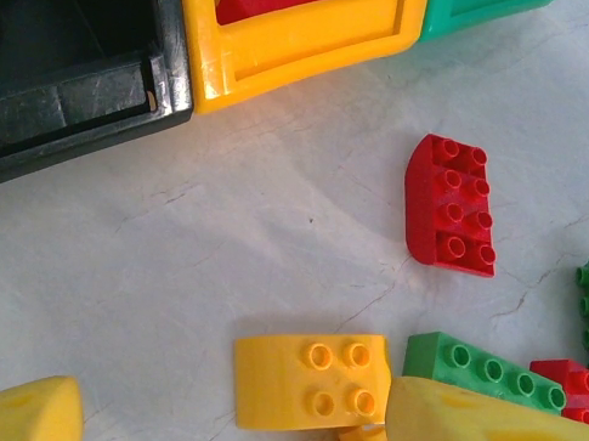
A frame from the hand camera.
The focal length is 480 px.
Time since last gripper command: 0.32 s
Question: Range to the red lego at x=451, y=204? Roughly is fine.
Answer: 21 cm

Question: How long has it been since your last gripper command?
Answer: 0.32 s

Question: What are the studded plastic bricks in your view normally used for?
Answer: Building toy structures

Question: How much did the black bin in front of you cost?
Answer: I can't tell what the black bin cost from an image.

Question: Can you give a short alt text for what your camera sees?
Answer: Toy bricks and colourful bins on a pale surface

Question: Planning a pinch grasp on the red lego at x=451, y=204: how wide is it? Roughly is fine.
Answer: 4 cm

